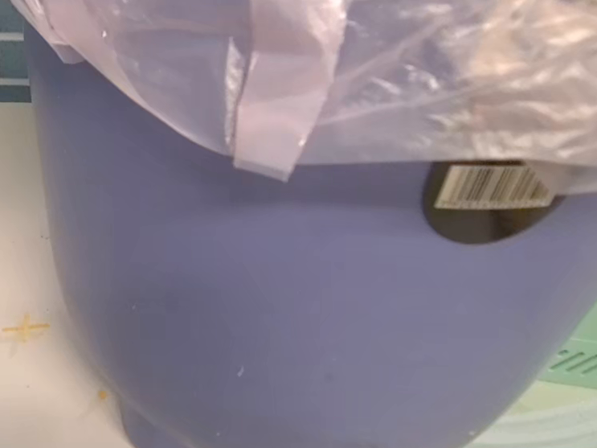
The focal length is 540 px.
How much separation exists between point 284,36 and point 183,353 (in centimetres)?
10.0

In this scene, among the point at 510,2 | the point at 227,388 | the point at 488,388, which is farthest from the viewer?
the point at 488,388

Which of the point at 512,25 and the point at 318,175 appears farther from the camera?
the point at 318,175

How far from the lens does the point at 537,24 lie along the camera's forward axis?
9.2 cm

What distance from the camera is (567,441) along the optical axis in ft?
0.915

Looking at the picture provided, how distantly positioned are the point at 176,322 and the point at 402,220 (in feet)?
0.203

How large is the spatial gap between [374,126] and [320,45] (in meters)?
0.015

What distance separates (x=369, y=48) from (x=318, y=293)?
0.064 metres

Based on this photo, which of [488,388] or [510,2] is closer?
[510,2]

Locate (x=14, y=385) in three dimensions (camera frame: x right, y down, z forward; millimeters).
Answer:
(-124, 70, 227)

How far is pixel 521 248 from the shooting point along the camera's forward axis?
14.0 centimetres

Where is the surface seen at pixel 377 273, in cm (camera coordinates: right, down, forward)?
(1.5, 1.0, 13.6)

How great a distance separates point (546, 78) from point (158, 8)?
0.191ft

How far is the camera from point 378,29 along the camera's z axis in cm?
8.6

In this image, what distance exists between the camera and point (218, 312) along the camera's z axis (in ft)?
0.465

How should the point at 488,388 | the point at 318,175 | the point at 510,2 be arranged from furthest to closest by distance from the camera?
the point at 488,388
the point at 318,175
the point at 510,2

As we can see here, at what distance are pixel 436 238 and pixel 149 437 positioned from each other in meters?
0.143

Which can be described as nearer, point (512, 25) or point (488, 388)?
point (512, 25)

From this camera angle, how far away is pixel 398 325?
0.150 meters

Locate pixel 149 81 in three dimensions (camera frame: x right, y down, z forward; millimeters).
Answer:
(-24, -22, 86)

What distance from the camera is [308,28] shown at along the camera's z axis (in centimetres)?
8.4

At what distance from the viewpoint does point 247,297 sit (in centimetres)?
13.8

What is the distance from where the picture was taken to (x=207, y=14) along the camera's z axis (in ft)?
0.272
